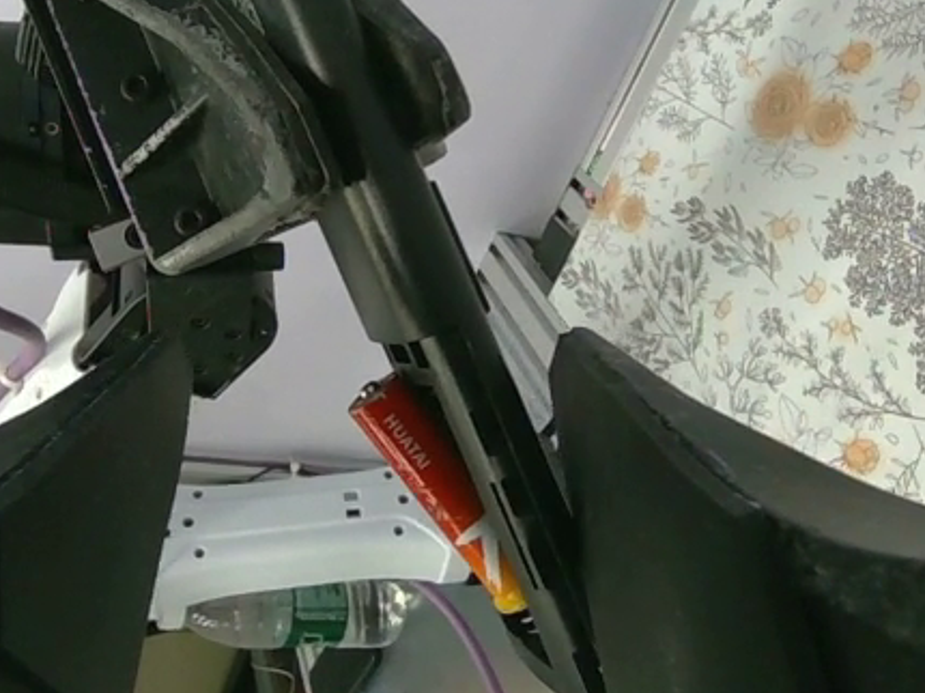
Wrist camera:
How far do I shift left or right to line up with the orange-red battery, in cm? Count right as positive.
0.6
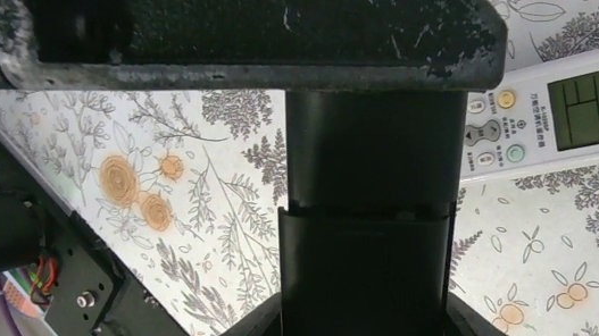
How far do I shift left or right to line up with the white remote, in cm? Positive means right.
9.1
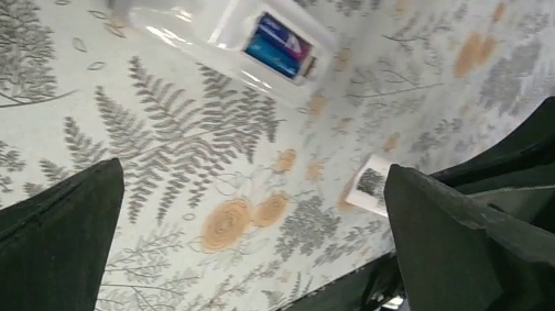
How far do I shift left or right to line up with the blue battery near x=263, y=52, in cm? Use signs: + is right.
0.3
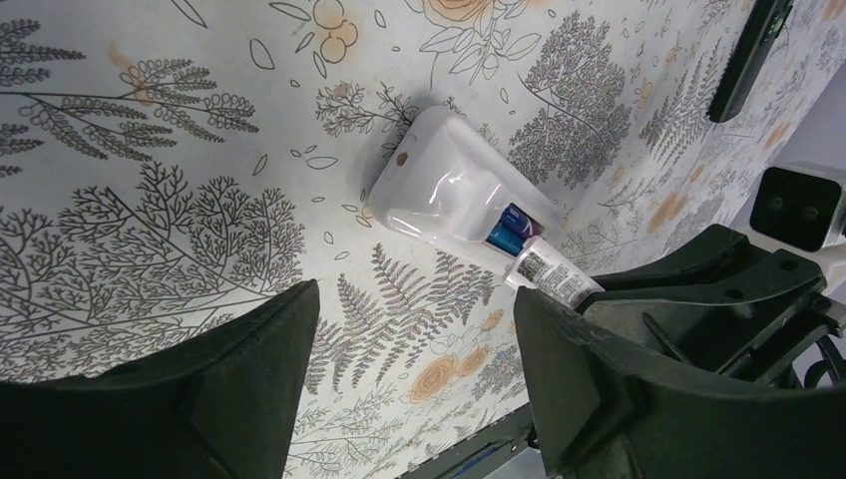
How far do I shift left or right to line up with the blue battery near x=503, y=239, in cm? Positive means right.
4.0
